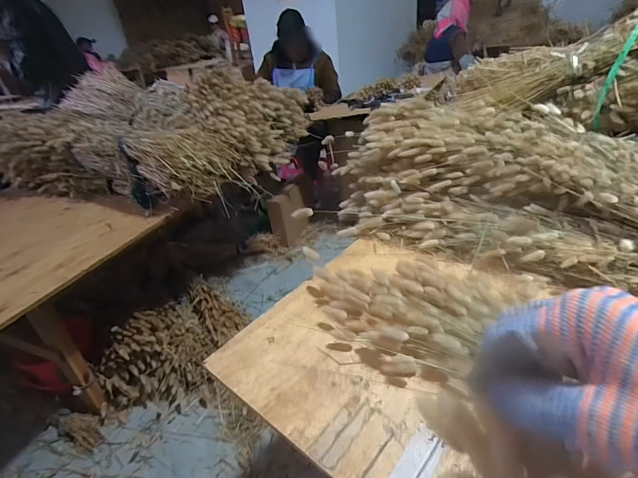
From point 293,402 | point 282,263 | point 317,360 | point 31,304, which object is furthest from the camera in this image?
point 282,263

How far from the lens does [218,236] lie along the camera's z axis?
6.642 ft

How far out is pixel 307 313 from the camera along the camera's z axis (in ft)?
2.21

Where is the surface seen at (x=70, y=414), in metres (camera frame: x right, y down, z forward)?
(-0.757, 0.536, 1.133)

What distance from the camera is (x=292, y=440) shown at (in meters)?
0.48

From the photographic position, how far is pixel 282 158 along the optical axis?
1491 millimetres

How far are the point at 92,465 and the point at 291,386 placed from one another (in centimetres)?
89.3

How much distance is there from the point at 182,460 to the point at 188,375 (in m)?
0.24

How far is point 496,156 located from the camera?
2.493ft

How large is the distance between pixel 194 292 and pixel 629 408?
1.48m

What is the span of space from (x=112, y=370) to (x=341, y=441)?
3.396 feet

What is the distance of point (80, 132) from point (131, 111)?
40.1 cm

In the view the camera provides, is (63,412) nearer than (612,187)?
No

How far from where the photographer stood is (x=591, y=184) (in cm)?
63.9

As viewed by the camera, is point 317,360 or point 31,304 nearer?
point 317,360

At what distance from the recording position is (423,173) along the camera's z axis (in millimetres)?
824

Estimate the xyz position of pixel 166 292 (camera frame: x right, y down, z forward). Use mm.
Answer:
(-662, 232, 1609)

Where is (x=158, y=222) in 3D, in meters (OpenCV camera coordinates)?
(-0.475, -0.049, 1.100)

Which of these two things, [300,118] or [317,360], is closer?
[317,360]

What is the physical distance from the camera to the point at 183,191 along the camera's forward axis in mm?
1101

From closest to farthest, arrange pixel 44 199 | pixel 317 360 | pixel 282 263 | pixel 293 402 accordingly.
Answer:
pixel 293 402 → pixel 317 360 → pixel 44 199 → pixel 282 263

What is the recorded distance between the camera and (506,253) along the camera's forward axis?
69.5cm

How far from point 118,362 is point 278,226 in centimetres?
92.1
